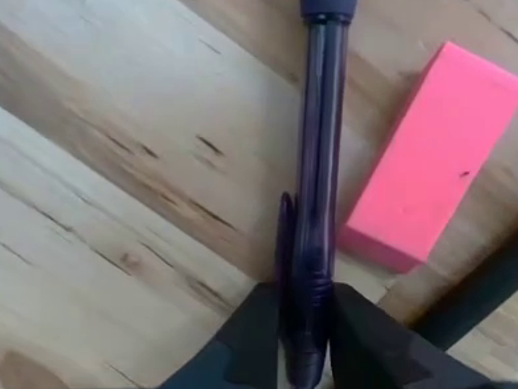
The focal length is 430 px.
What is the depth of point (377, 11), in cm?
8.2
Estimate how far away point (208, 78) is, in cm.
8.6
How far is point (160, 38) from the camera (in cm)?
8.4
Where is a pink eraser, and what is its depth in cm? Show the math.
Pixel: (471, 95)
Edge pixels: (380, 262), (487, 61)
Span in pixels = √((487 - 380)² + (262 - 61)²) = 228 px
Real span ≈ 4.4 cm
Distance = focal length × real span / span in pixels = 430 × 4.4 / 228 = 8.3 cm
